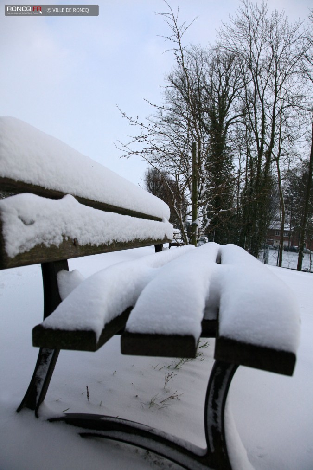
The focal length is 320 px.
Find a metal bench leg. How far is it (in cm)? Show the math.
Pixel: (45, 352)
Opposite edges: (36, 416), (56, 262)
Span in the image = sqrt((56 - 36)**2 + (416 - 262)**2) = 155 px
Physical span ~ 40.0 cm
Distance from the camera = focal length * physical span / span in the image = 320 * 40.0 / 155 = 82.6 cm
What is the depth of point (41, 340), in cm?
54.8
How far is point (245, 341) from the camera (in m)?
0.47
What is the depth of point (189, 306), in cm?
52.6
